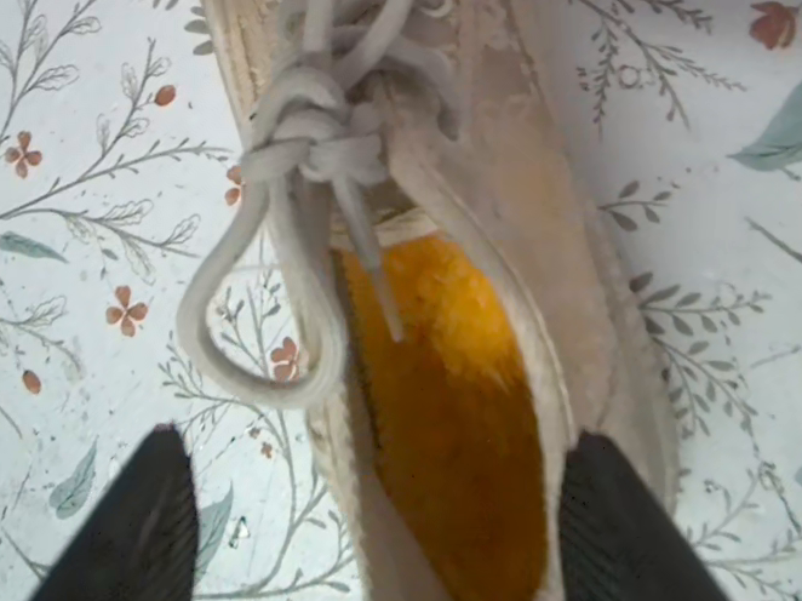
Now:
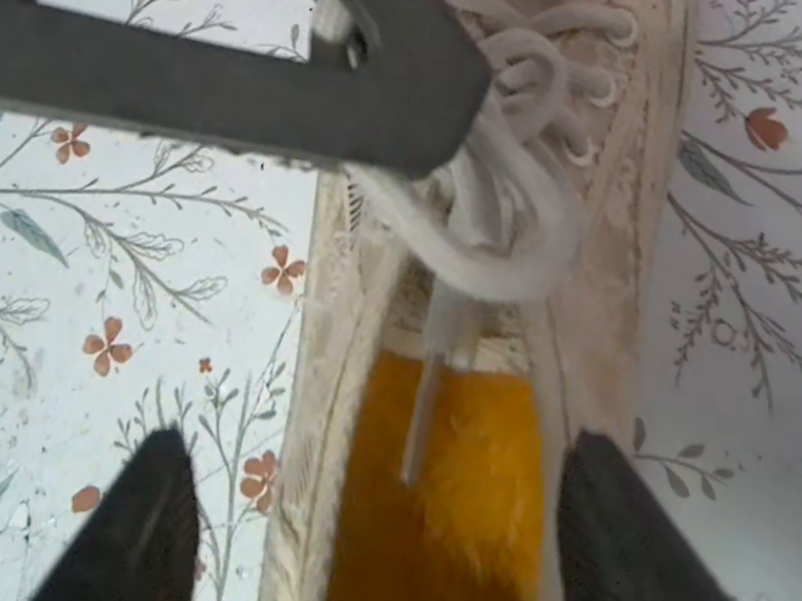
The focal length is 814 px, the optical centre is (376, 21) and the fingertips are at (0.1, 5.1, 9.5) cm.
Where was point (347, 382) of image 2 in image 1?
[308, 285]
